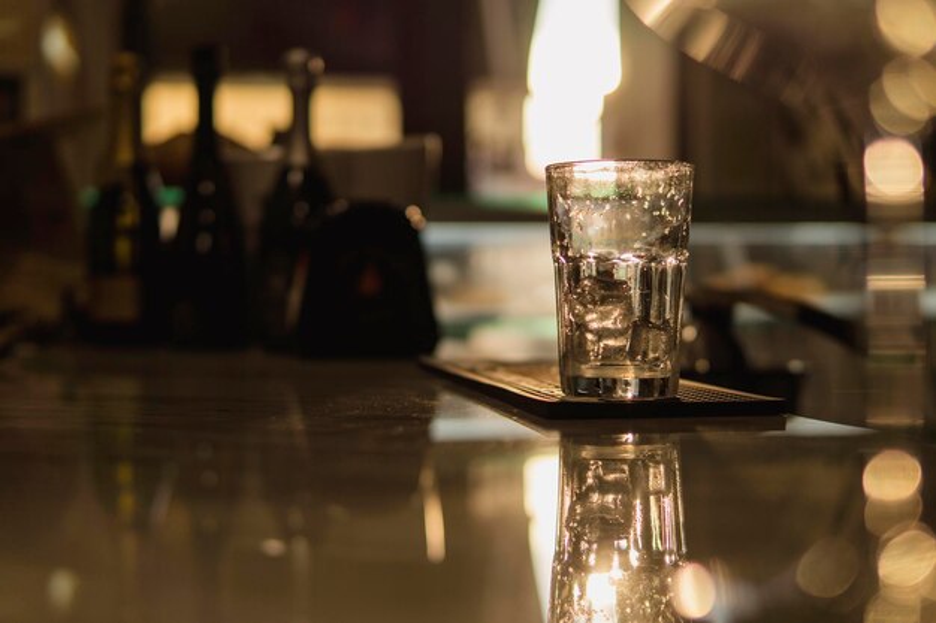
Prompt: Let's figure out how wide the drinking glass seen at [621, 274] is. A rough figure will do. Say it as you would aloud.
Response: Eight centimetres

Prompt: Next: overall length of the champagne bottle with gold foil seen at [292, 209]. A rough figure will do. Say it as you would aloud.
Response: Twenty-nine centimetres

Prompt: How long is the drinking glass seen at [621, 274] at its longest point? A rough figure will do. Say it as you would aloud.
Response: Fifteen centimetres

